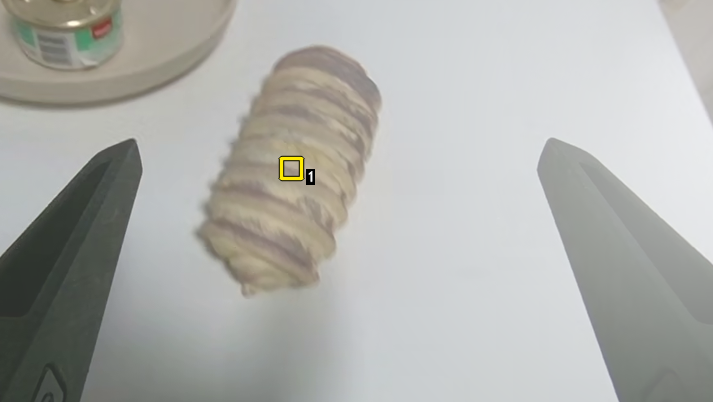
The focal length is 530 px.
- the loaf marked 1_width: 3 in
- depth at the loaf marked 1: 10 in
